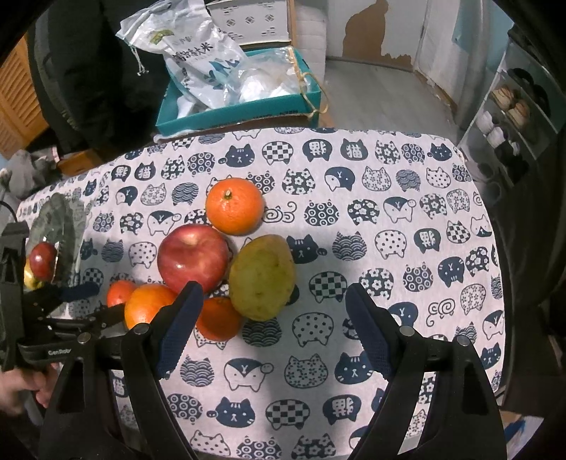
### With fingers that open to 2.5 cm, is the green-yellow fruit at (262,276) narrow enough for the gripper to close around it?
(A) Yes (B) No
(B)

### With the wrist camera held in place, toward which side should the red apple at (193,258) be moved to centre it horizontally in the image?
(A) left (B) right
(B)

